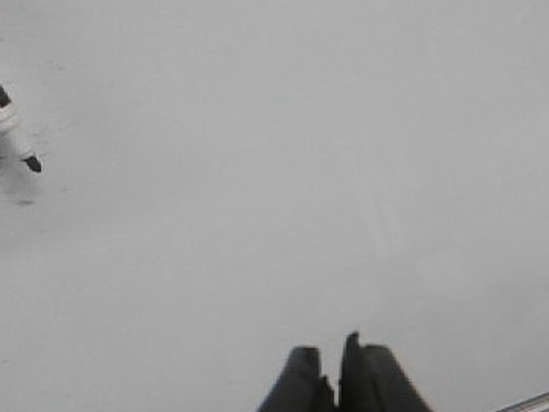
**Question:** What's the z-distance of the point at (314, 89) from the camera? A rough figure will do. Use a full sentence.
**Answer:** The camera's distance to the point at (314, 89) comes out to 37 cm.

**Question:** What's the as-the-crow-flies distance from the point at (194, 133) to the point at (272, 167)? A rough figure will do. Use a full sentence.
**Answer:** As the crow flies, the point at (194, 133) to the point at (272, 167) is 4 cm.

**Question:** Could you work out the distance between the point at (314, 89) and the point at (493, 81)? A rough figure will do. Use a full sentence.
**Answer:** The distance separating the point at (314, 89) and the point at (493, 81) is roughly 10 cm.

